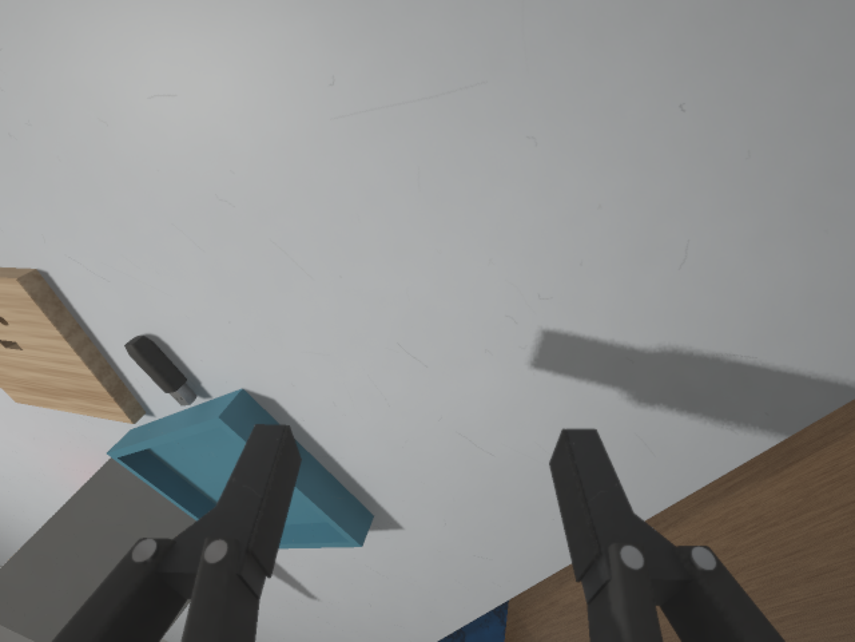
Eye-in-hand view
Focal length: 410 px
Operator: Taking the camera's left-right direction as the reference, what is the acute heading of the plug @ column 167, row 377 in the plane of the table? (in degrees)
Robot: 68°.
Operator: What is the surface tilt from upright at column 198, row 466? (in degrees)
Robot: 90°.
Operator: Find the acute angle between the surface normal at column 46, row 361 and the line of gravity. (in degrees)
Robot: 0°.
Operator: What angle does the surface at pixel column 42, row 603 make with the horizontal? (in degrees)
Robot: 63°.
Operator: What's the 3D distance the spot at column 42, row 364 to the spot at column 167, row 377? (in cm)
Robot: 9.9 centimetres.
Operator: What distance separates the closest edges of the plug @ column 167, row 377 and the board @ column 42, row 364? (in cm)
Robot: 4.1 centimetres.
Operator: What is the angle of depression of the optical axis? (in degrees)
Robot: 49°.
